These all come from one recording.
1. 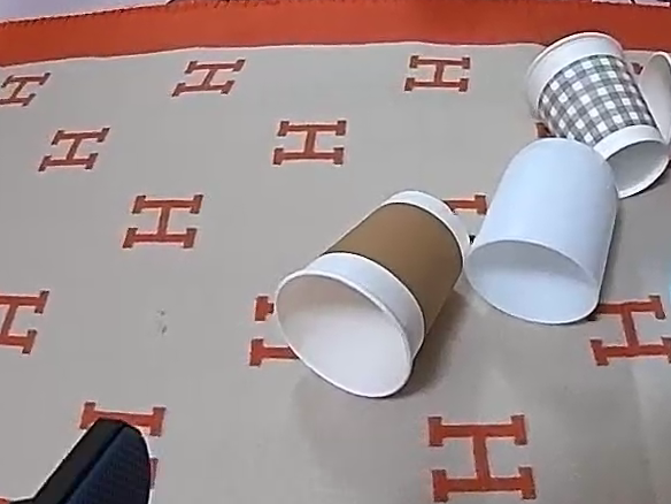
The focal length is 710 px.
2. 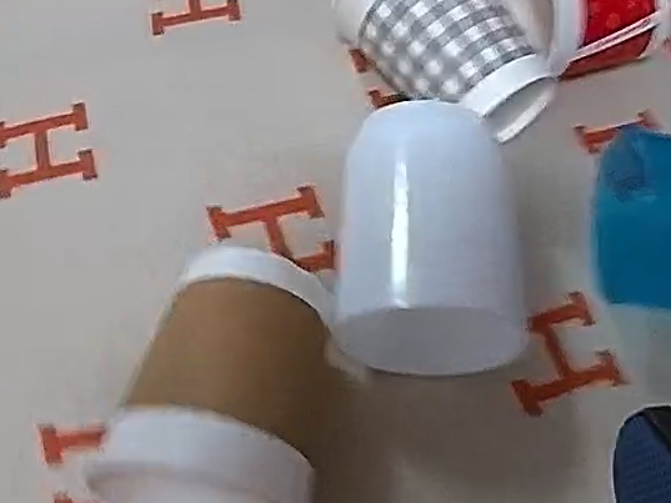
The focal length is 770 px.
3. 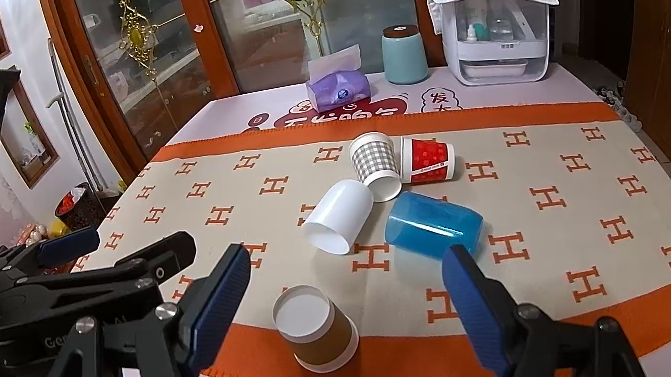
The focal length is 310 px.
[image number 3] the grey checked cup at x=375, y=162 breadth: 2.4in
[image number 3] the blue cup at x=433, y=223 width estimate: 2.6in
